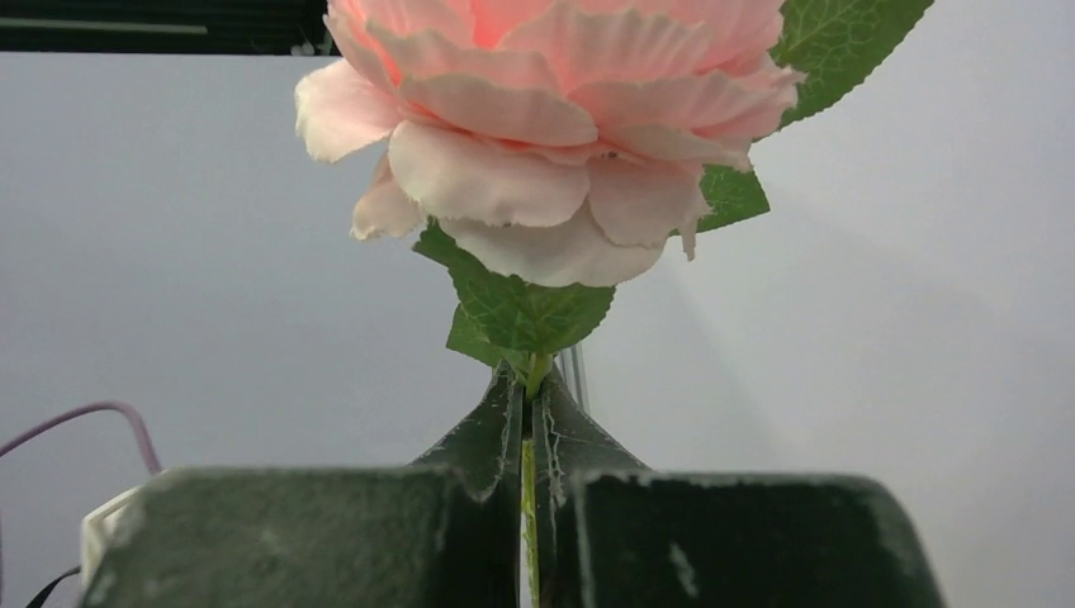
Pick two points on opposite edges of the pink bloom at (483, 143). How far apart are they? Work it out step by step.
True span ≈ 7.2 cm
Edge pixels: (306, 143), (751, 143)
Apparent span = 751 - 306 = 445 px
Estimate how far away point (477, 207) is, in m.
0.08
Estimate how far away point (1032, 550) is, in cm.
36.2
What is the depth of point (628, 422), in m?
0.79
